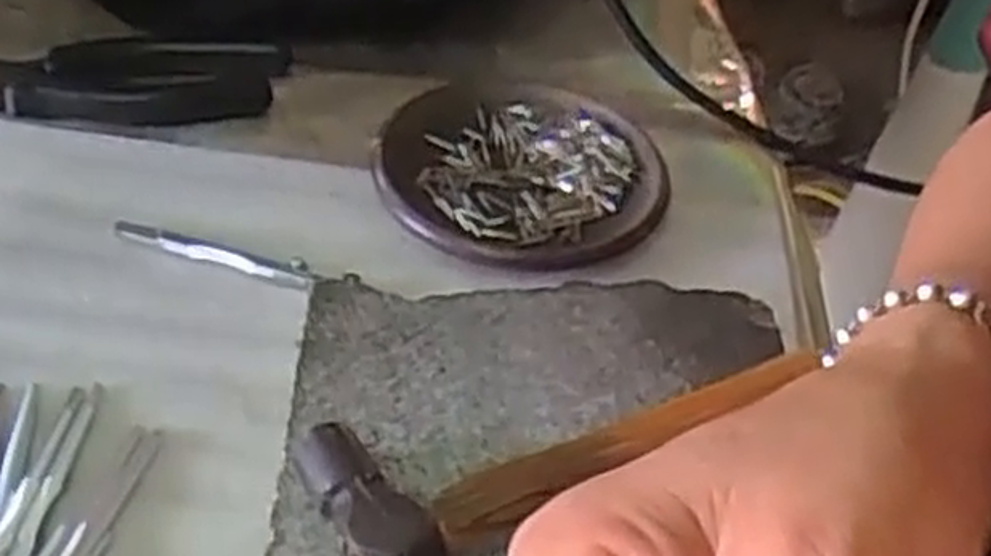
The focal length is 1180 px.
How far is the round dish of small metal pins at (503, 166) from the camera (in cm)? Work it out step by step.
Edge pixels: (375, 177), (669, 177)
Physical size ≈ 11.8 cm
Size in pixels = 669 - 375 = 294 px
Distance from the camera = focal length × physical size / size in pixels = 1180 × 11.8 / 294 = 47.4 cm
